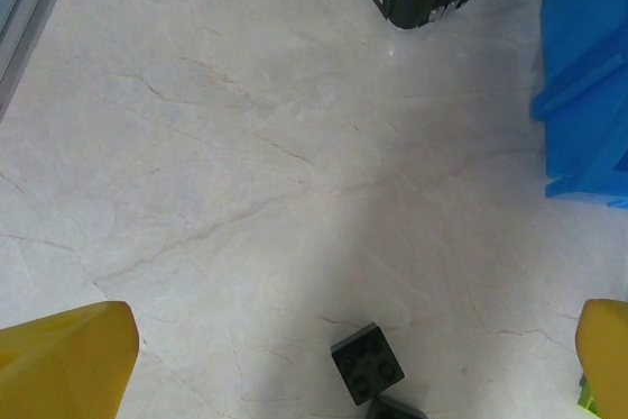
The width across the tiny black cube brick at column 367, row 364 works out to three centimetres.
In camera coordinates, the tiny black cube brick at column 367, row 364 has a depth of twenty-five centimetres.
